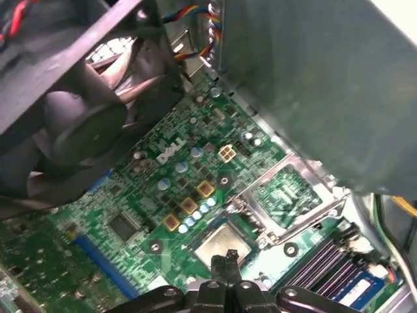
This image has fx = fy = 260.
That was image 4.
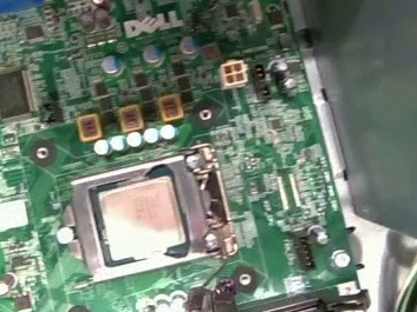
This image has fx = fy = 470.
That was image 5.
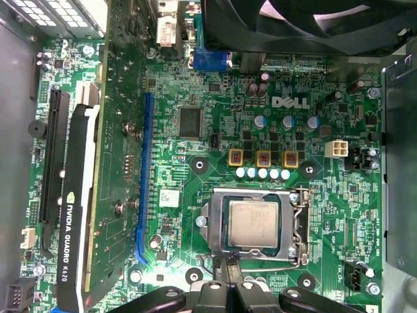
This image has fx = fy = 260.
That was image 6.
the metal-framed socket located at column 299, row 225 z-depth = 17.2 cm
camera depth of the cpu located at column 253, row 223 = 16.9 cm
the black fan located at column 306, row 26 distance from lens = 12.0 cm
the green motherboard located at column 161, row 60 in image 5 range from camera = 20.9 cm
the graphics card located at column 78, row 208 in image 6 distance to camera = 10.7 cm
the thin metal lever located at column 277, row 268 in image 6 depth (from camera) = 17.1 cm
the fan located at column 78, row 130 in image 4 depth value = 9.5 cm
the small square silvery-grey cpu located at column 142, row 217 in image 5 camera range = 20.4 cm
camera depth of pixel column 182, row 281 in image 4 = 20.1 cm
